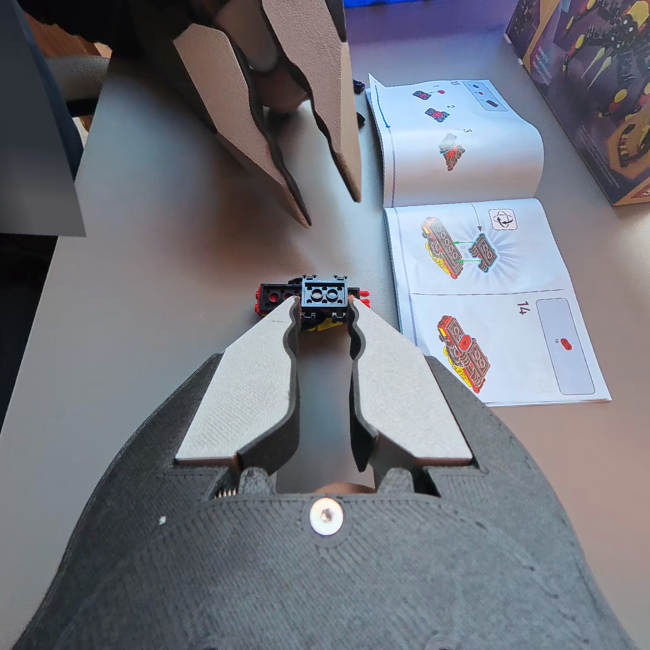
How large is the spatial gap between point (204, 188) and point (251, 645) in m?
0.236

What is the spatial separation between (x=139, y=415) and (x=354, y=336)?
0.130 meters

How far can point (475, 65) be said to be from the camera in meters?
0.241

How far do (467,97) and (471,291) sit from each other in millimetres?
160

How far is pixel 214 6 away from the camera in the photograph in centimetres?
13.3

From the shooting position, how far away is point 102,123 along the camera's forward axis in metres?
0.234

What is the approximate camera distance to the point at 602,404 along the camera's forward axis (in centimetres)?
14.5

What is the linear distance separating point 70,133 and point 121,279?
17.2cm

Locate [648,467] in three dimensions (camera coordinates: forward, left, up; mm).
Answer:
(135, -158, -69)

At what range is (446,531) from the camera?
0.157ft

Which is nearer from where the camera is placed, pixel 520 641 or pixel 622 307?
pixel 520 641

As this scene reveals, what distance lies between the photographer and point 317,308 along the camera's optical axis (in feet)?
0.471

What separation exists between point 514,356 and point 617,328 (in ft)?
0.209

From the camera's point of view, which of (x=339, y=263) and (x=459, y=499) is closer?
(x=459, y=499)

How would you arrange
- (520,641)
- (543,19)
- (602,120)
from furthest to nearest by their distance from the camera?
(543,19) > (602,120) > (520,641)

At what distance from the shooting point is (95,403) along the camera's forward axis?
0.511 ft

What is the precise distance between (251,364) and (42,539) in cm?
15.3

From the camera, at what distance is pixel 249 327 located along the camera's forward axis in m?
0.168

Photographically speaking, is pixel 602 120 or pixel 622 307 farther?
pixel 602 120

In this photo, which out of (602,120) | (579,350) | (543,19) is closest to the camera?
(579,350)

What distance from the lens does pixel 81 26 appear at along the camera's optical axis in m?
0.247

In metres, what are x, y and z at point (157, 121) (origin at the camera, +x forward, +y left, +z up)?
(0.232, 0.140, 0.170)

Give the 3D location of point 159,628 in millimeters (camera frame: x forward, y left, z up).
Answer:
(38, 23, -42)
